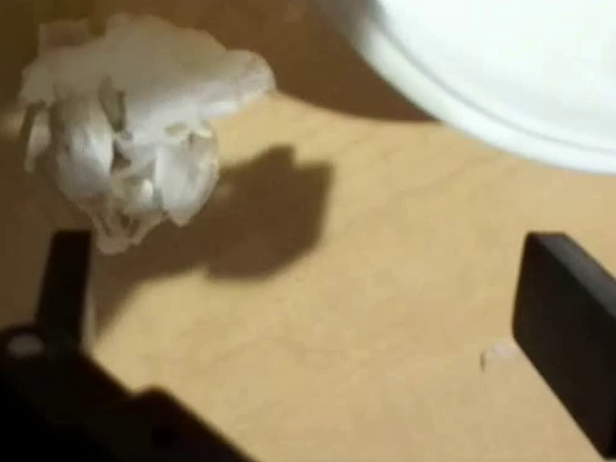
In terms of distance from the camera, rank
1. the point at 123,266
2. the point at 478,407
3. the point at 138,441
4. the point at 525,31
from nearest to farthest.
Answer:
the point at 138,441 → the point at 525,31 → the point at 123,266 → the point at 478,407

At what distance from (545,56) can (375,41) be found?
0.067 metres

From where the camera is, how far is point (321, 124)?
26.9cm

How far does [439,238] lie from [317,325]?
0.162 ft

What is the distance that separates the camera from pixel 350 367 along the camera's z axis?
329mm

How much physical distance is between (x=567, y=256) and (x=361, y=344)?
0.563ft

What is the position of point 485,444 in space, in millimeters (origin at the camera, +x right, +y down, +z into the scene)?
(67, 82, 375)

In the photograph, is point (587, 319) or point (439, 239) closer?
point (587, 319)

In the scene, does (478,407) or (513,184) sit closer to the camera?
(513,184)

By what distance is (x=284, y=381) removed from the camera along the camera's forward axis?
0.322m

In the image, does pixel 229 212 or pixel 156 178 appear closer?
pixel 156 178

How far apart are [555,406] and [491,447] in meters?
0.029

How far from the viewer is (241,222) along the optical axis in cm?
27.9

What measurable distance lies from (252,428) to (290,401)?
17 mm

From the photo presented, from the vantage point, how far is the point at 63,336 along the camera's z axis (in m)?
0.120

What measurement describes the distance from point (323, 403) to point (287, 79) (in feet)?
0.430

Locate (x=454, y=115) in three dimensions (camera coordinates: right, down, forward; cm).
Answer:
(2.7, -2.2, 17.6)

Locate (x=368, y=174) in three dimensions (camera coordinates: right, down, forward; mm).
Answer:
(18, -18, 284)

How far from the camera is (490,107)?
0.178 metres

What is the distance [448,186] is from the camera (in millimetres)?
298

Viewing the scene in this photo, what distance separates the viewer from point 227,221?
27.7 cm

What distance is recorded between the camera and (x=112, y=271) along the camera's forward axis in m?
0.273

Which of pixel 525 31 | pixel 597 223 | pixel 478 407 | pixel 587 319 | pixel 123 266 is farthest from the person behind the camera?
pixel 478 407
